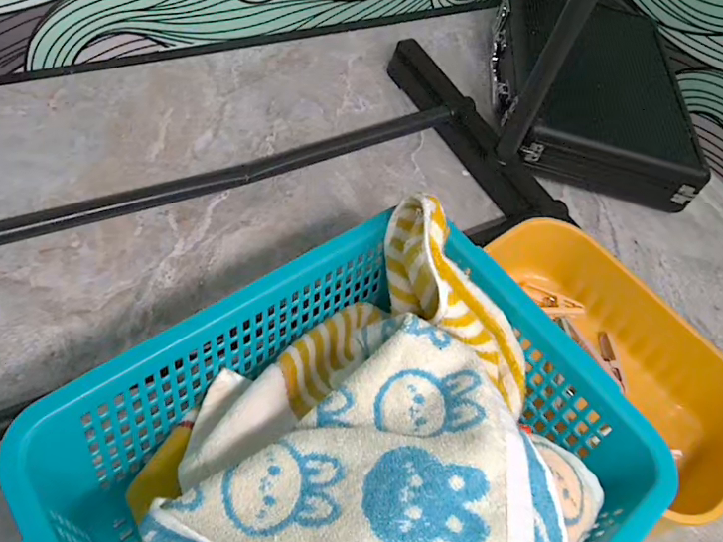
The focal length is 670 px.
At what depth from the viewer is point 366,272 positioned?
53.5 cm

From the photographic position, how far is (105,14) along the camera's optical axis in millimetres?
699

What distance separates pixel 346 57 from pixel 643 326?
1.428ft

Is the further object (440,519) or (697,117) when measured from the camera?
(697,117)

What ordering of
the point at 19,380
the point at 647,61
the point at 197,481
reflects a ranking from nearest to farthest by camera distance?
1. the point at 197,481
2. the point at 19,380
3. the point at 647,61

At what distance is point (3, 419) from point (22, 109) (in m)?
0.33

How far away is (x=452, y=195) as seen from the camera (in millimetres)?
711

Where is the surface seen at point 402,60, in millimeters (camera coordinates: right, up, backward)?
(46, 236, -781)

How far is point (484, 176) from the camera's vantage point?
2.369ft

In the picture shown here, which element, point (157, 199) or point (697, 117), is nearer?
point (157, 199)

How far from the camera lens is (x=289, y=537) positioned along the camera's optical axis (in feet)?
1.19

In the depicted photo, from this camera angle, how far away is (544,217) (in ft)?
2.05

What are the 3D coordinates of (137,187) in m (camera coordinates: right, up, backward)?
(-0.213, 0.075, -0.615)

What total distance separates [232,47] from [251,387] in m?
0.46

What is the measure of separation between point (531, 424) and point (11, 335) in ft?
1.33

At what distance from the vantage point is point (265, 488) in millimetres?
377

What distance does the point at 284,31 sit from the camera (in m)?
0.84

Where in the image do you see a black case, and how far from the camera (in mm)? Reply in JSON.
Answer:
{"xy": [609, 110], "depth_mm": 743}
